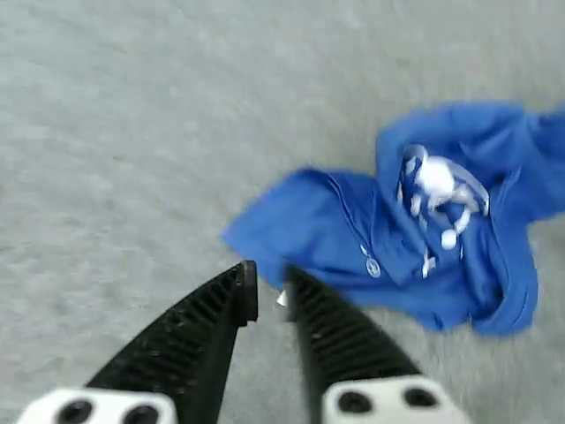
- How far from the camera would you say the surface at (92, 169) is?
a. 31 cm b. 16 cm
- a. 31 cm
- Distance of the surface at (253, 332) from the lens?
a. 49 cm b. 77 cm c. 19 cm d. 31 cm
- d. 31 cm
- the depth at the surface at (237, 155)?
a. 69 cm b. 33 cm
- b. 33 cm
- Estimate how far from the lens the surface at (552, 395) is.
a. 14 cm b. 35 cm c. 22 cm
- b. 35 cm
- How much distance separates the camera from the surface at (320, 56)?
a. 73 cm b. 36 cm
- b. 36 cm
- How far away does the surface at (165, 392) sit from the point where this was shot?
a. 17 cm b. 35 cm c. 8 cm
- c. 8 cm
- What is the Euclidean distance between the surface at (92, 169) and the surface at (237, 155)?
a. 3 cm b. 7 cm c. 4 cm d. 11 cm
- d. 11 cm
